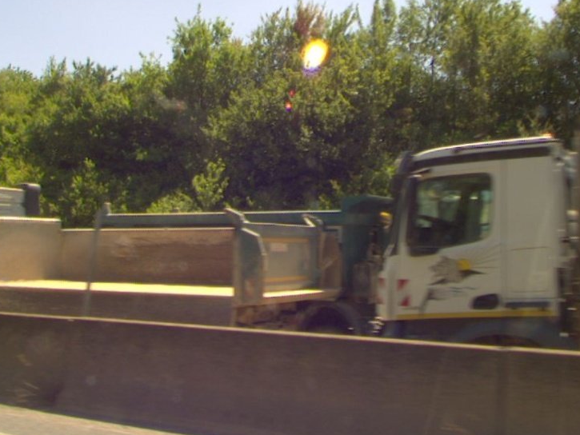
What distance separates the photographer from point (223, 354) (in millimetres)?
6433

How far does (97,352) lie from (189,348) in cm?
103

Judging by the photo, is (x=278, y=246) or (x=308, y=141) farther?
(x=308, y=141)

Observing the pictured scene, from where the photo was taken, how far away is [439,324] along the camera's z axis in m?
8.46

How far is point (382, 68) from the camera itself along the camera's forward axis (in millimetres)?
37050

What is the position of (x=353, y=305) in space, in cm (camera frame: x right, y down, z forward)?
(109, 149, 1390)

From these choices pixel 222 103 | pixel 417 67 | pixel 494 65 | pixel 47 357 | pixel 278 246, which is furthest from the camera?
pixel 222 103

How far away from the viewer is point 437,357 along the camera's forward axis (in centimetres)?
556

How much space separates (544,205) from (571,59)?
1097 inches

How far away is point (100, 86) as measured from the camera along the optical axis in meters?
45.6

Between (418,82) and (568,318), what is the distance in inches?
1265

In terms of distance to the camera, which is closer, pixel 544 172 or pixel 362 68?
pixel 544 172

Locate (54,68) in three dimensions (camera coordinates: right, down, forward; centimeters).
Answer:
(-1597, -973, 5251)

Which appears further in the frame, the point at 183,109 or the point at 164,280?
the point at 183,109

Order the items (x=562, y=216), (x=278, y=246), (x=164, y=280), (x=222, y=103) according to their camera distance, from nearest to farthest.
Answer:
1. (x=562, y=216)
2. (x=278, y=246)
3. (x=164, y=280)
4. (x=222, y=103)

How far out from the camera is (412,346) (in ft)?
18.6

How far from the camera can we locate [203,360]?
6504 millimetres

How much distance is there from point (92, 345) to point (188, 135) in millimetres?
33567

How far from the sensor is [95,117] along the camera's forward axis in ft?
138

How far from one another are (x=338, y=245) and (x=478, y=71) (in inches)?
941

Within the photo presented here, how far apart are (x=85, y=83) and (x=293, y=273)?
35012mm

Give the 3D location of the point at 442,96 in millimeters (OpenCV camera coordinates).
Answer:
(6981, -5367, 36889)

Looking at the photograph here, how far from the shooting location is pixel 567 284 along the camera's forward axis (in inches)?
306
